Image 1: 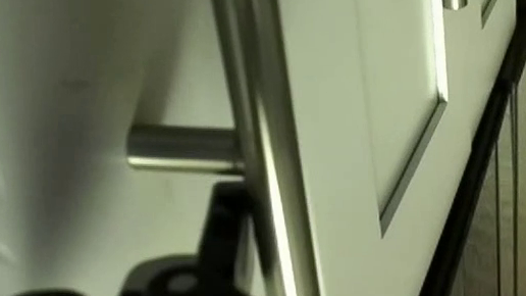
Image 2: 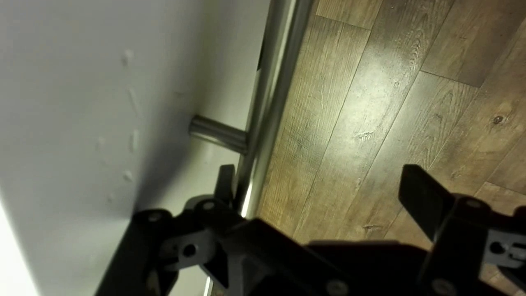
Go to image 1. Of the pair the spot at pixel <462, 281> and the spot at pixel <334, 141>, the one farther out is the spot at pixel <462, 281>.
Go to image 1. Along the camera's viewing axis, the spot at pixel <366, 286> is 0.30 m out.
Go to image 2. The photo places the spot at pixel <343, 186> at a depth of 1.03 m.
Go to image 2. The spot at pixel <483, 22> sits 0.70 m from the camera.
